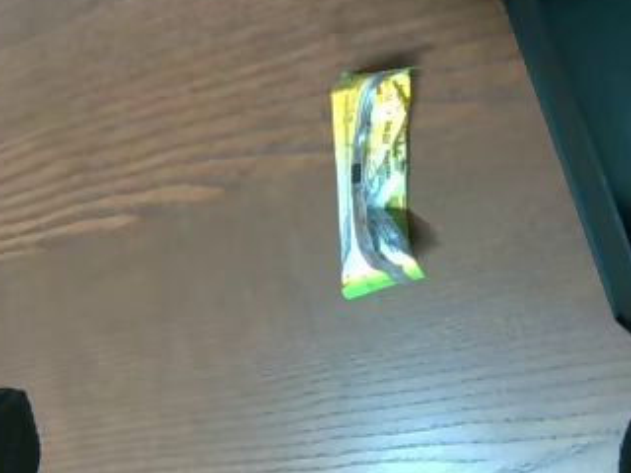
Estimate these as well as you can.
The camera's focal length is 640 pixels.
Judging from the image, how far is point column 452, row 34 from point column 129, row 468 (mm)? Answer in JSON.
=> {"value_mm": 323}
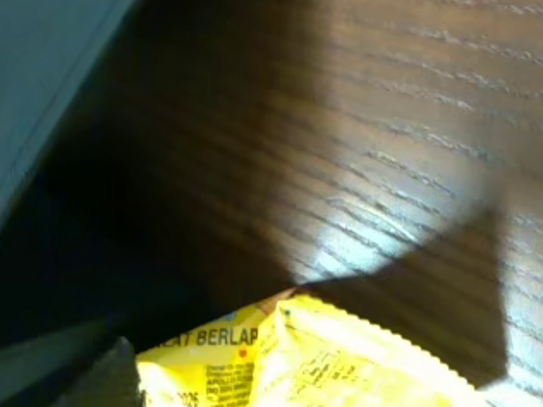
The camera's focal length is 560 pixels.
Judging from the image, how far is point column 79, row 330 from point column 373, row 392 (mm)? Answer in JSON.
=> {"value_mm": 79}
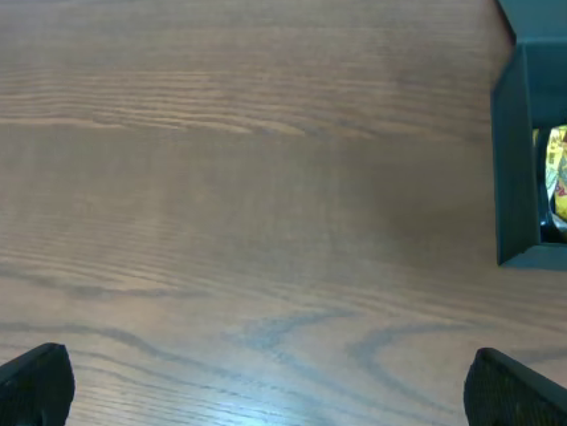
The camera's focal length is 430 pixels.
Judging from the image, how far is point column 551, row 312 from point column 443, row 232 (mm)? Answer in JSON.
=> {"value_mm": 111}
